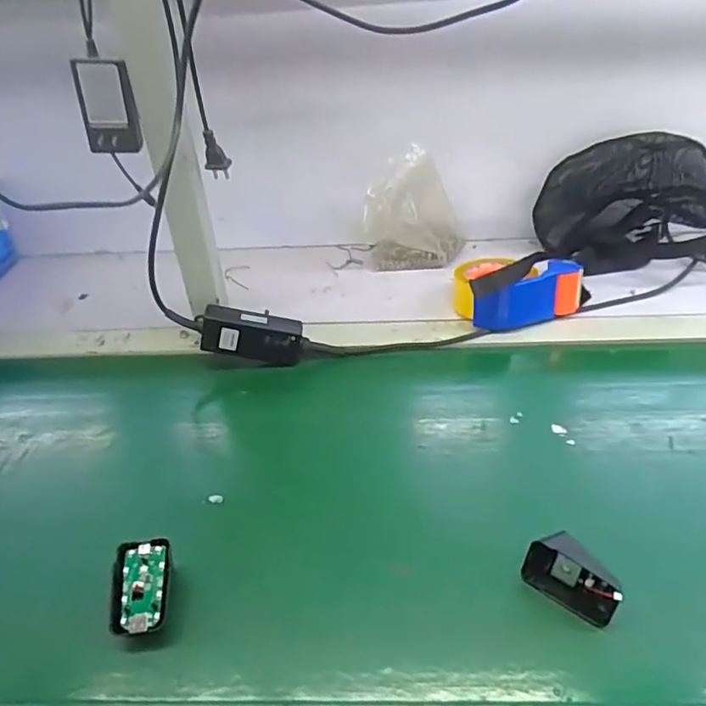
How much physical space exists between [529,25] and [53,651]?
1.130 meters

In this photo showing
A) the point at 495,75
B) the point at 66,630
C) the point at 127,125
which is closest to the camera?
the point at 127,125

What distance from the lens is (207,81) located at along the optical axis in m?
0.759

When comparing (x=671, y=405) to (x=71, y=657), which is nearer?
(x=671, y=405)

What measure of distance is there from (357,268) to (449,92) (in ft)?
1.148

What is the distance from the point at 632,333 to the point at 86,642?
0.825 m

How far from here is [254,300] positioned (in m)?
0.805

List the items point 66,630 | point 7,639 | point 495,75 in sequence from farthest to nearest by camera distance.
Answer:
point 495,75, point 66,630, point 7,639

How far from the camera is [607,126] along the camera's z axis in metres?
0.961

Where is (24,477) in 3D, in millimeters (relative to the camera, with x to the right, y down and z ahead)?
(-344, 130, 583)

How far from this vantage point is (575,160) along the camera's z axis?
809mm

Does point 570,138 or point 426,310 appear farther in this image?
point 570,138

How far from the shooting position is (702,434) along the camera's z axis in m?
0.564

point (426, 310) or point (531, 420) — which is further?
point (426, 310)

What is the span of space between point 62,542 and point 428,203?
65.8 cm

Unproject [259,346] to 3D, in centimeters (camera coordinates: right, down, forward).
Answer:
(-11.1, -0.8, 65.9)

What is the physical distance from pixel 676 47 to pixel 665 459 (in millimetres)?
709

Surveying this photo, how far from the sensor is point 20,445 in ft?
1.963

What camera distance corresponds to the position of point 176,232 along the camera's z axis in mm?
617

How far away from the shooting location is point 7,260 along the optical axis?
903 mm

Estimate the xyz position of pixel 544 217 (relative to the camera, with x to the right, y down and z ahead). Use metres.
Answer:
(0.291, -0.206, 0.848)

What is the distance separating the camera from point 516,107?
0.949 meters

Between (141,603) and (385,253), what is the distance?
604 millimetres
